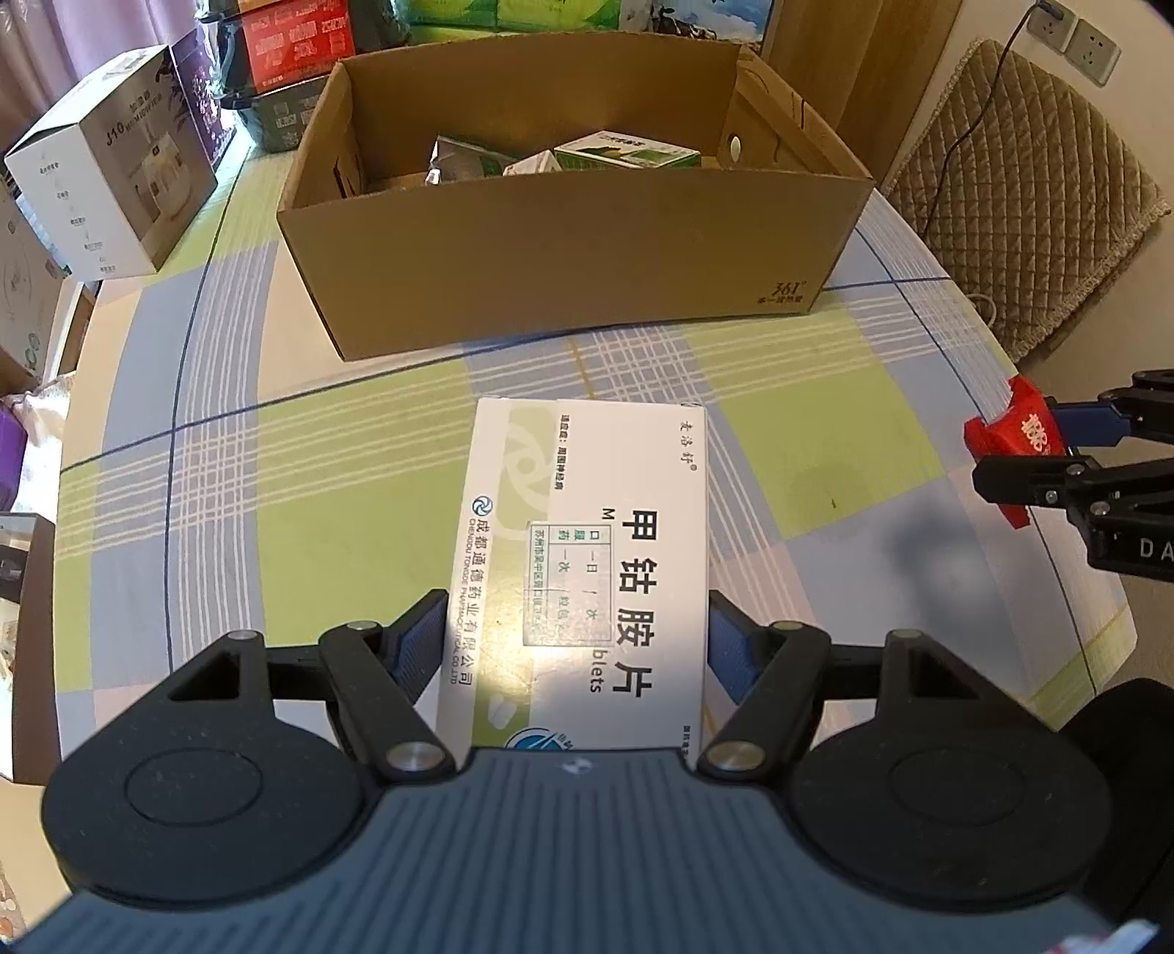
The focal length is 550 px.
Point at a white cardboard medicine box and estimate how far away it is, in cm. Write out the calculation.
Location: (588, 543)
Edge pixels: (452, 578), (706, 588)
Size in the image = √((706 - 452)² + (588 - 578)²) = 254 px
True size ≈ 6.8 cm
Depth = focal length · true size / size in the image = 550 · 6.8 / 254 = 14.7 cm
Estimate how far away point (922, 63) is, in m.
0.630
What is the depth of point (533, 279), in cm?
30.2
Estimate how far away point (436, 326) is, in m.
0.323
